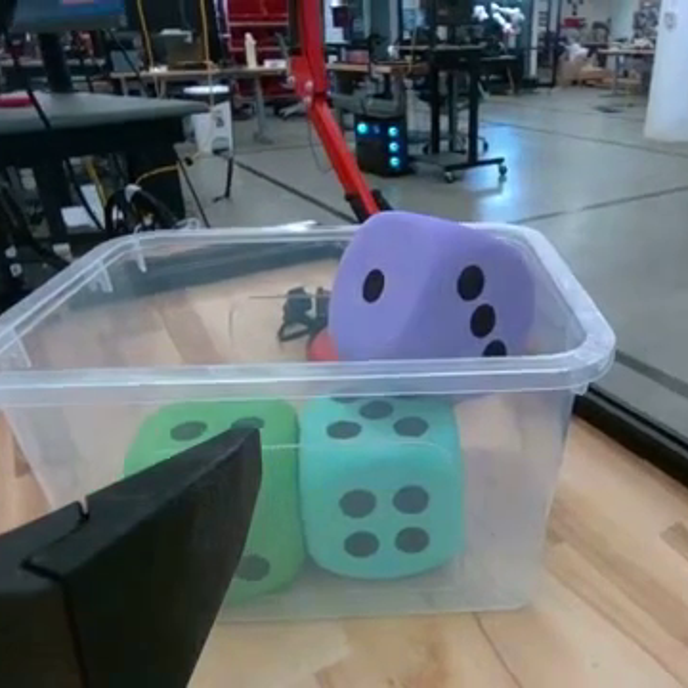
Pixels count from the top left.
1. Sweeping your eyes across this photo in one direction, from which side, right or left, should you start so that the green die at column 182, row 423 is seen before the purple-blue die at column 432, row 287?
Left.
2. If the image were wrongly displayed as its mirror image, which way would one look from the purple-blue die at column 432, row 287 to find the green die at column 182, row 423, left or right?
Right.
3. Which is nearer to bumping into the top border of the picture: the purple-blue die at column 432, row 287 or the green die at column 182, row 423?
The purple-blue die.
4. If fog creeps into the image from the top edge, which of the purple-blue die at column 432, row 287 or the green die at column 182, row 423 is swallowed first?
The purple-blue die.
